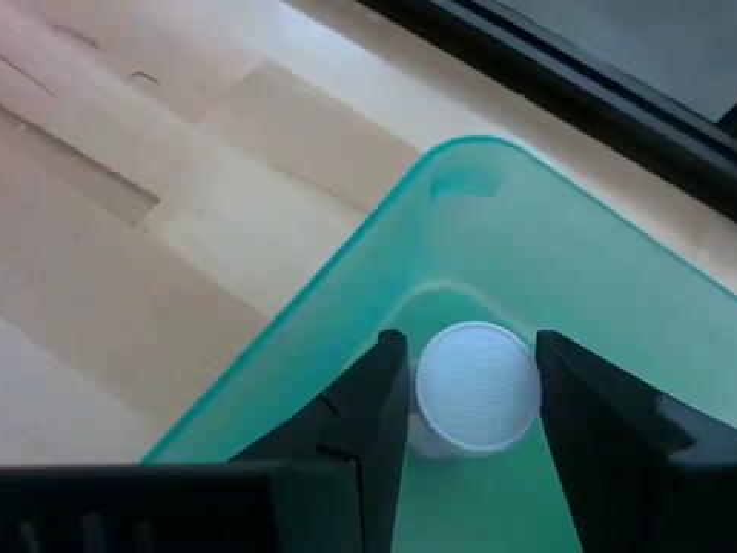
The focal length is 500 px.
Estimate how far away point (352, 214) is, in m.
0.182
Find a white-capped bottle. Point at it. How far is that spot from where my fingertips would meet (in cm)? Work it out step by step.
Where the fingertips would meet: pixel (484, 357), depth ~ 10.9 cm
White-capped bottle: pixel (476, 383), depth ~ 10.0 cm
Ahead = object depth - fingertip depth = 10.0 - 10.9 = -0.9 cm
Right of the fingertips ~ -0.2 cm
Down from the fingertips ~ 0.4 cm
Distance = sqrt(ahead**2 + right**2 + down**2) = sqrt((-0.9)**2 + (-0.2)**2 + 0.4**2) = 1.0 cm
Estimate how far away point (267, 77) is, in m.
0.202
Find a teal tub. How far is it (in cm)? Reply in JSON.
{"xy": [685, 354], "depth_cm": 13.8}
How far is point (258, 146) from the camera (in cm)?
18.8
